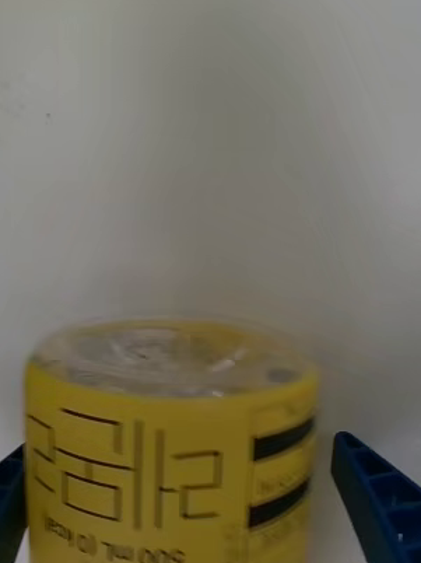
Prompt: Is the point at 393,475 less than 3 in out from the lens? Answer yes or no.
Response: no

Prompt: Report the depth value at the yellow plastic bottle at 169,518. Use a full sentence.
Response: The estimated depth of the yellow plastic bottle at 169,518 from the camera is 3.7 in.

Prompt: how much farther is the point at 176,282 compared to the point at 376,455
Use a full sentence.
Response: Along the optical axis, the point at 176,282 is offset behind the point at 376,455 by 1.0 in.

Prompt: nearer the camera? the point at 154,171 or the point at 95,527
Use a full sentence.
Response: Of the point at 95,527 and the point at 154,171, the one nearer the lens is the point at 95,527.

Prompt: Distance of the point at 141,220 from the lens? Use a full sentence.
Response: The camera sees the point at 141,220 at a depth of 6.1 in.

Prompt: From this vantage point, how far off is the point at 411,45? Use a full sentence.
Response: The distance from the camera to the point at 411,45 comes out to 5.0 in.

